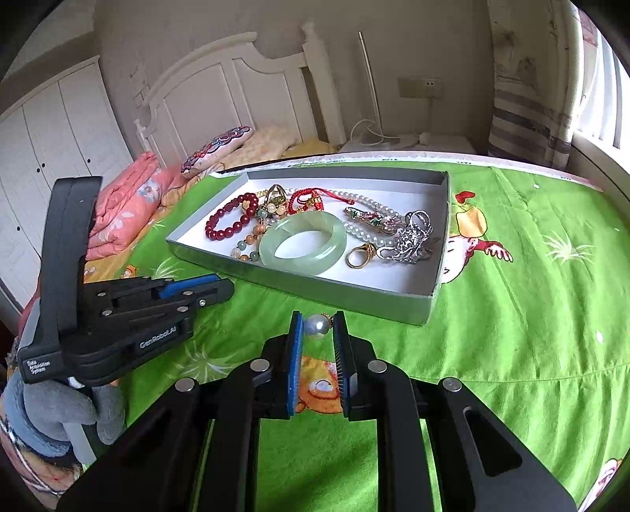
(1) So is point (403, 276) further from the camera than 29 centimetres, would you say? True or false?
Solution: false
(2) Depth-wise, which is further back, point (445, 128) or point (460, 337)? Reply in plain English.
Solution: Out of point (445, 128) and point (460, 337), the one further from the camera is point (445, 128).
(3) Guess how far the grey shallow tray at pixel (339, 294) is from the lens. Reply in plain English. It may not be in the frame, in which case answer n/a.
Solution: The grey shallow tray at pixel (339, 294) lies at roughly 15.1 centimetres from the camera.
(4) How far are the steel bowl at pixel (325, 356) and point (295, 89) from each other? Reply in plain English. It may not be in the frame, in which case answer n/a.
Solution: n/a
